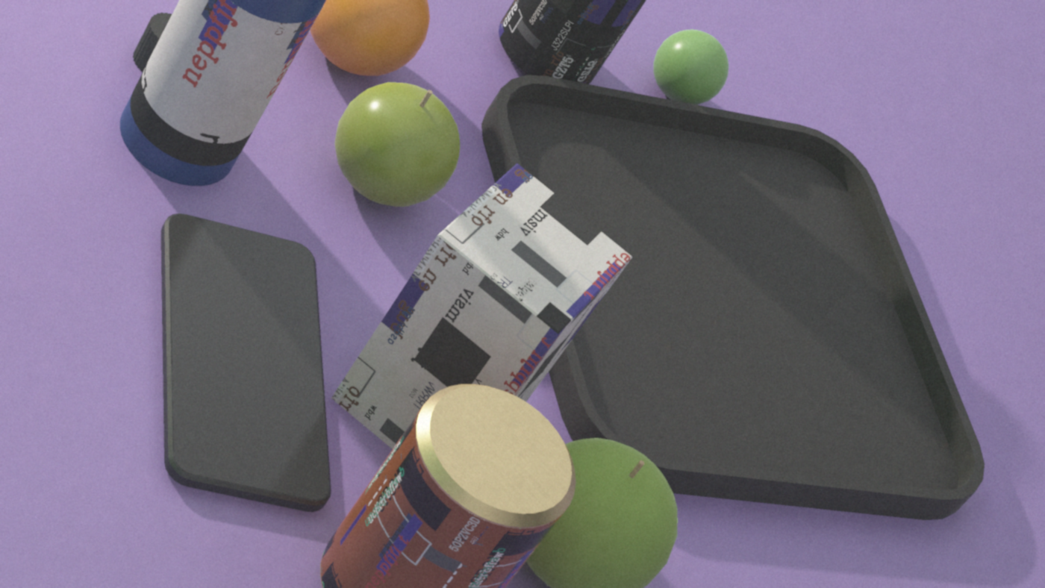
how big is the box lengthwise

about 0.14 meters

Estimate the ball's real width, not how big it looks in the image.

about 0.04 meters

Let me know the depth of the ball.

about 1.48 meters

